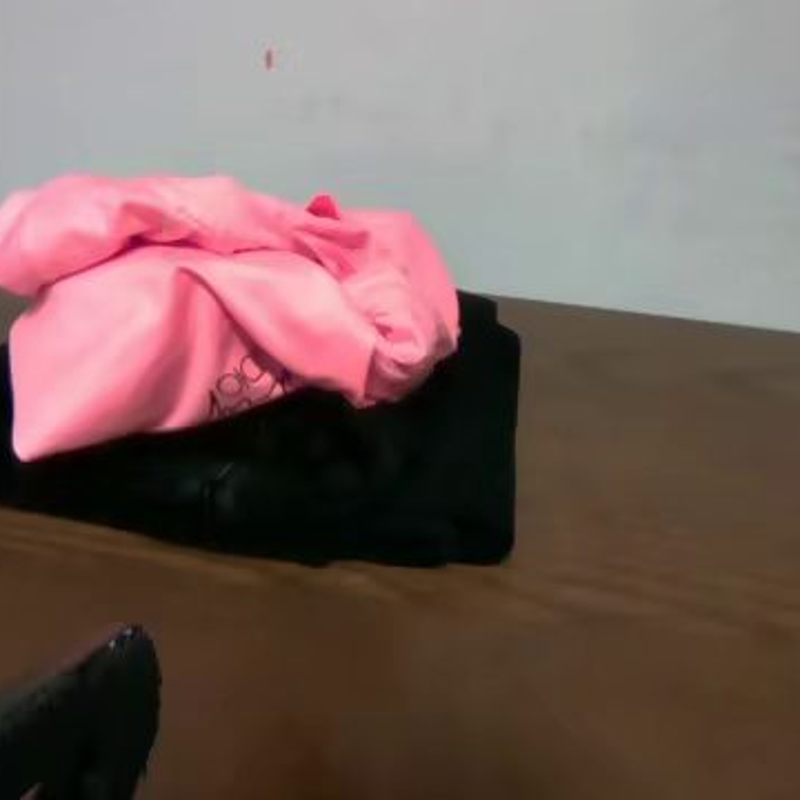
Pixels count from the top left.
If this photo were mirrored left to right, would the part of the pink cloth at <223, 296> end up on the right half? yes
To tow the pink cloth at <223, 296> closer to the centre of the photo, which side of it should the rope be tied to, left or right? right
